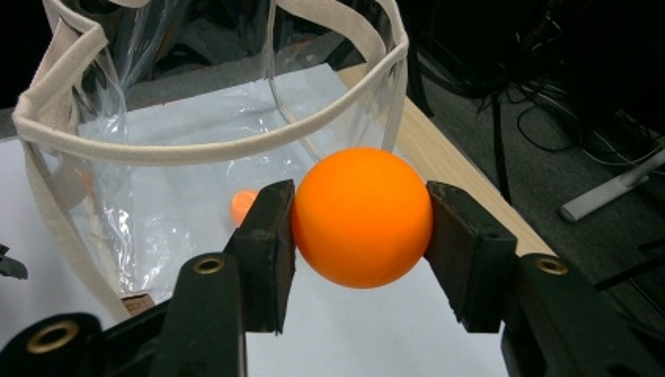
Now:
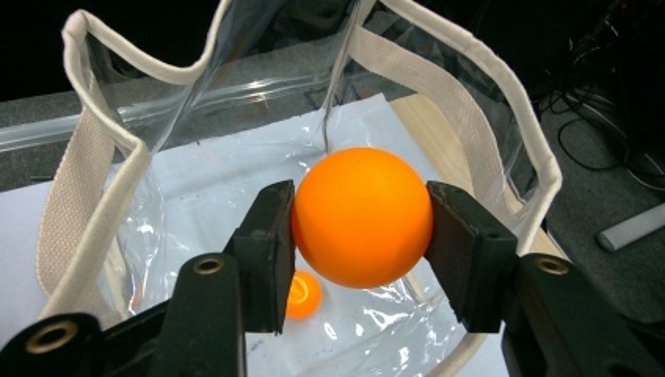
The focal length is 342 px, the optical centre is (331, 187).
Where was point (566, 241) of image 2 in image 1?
[532, 216]
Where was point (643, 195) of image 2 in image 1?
[598, 171]
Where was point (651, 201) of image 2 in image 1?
[606, 176]
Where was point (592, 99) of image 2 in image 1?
[545, 89]
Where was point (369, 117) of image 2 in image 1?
[315, 80]
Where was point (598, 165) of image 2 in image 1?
[555, 147]
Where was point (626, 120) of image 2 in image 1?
[577, 104]
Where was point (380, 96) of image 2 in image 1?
[325, 64]
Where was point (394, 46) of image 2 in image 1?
out of view
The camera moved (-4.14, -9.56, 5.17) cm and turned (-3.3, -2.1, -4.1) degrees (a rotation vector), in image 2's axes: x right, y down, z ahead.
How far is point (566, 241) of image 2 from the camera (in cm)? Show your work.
Match in image 1: (532, 216)
Lens distortion: small
Without the rotation = (532, 216) rotated by (3.3, 2.1, 4.1) degrees = (546, 212)
Disparity in y = 212 - 241 = -29 px
Pixels from centre = 212 - 187 = 25 px
Depth = (focal length * move down - pixels from centre * move ahead) / disparity = (342 * (-9.56) - 25 * 5.17) / (-29) = (-3269.52 - 129.25) / (-29) = -3398.77 / (-29) = 117.2 cm
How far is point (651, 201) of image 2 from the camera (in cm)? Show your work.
Match in image 1: (606, 176)
Lens distortion: small
Without the rotation = (606, 176) rotated by (3.3, 2.1, 4.1) degrees = (629, 176)
Disparity in y = 176 - 201 = -25 px
Pixels from centre = 176 - 187 = -11 px
Depth = (focal length * move down - pixels from centre * move ahead) / disparity = (342 * (-9.56) - (-11) * 5.17) / (-25) = (-3269.52 - (-56.87)) / (-25) = -3212.65 / (-25) = 128.5 cm
